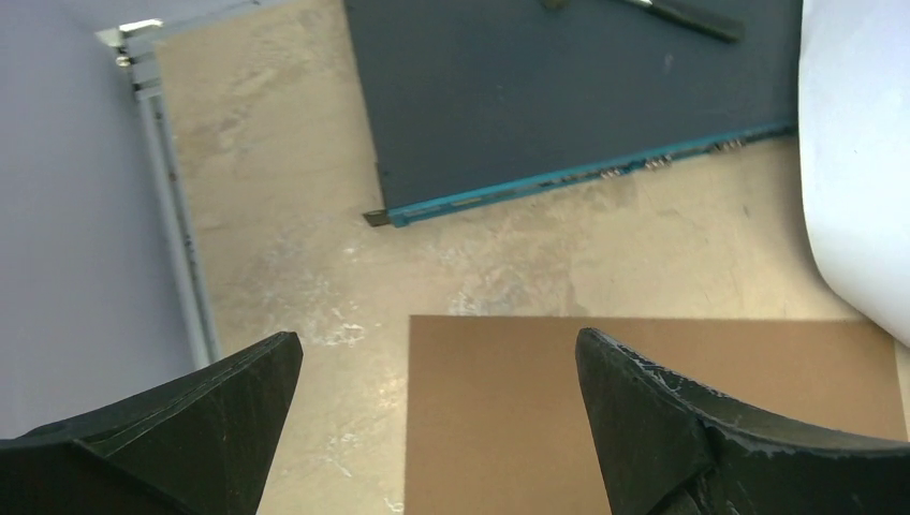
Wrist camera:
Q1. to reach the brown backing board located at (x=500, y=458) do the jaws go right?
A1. yes

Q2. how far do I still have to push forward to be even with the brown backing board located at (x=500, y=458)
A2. around 5.2 cm

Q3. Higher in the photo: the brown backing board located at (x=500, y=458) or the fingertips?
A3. the fingertips

